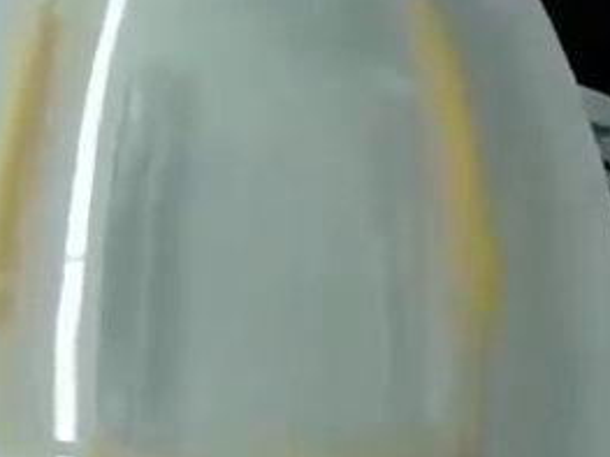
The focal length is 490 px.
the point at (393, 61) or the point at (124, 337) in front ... The point at (124, 337)
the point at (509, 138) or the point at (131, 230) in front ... The point at (131, 230)
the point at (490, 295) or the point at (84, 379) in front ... The point at (84, 379)
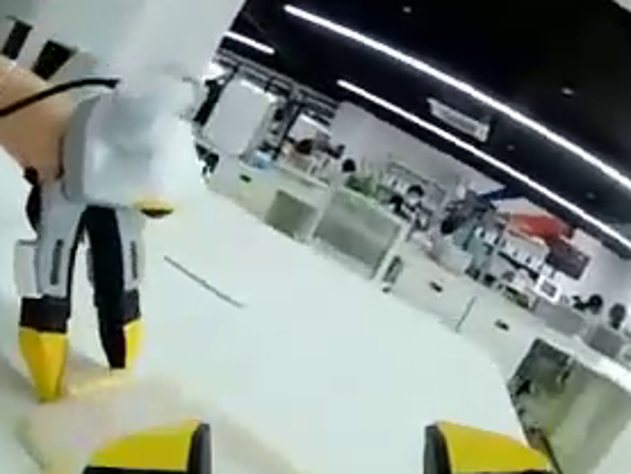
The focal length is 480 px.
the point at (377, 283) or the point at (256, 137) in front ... The point at (377, 283)
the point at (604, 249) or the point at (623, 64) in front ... The point at (623, 64)
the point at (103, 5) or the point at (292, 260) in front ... The point at (292, 260)
